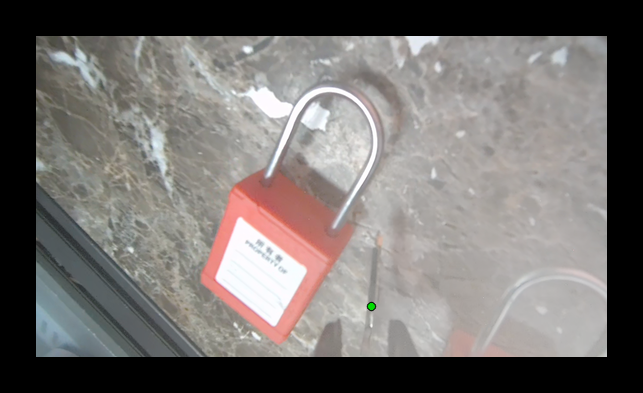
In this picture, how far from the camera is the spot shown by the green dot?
11.1 centimeters.

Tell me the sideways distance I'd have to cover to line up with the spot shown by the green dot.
Right by 0.5 centimeters.

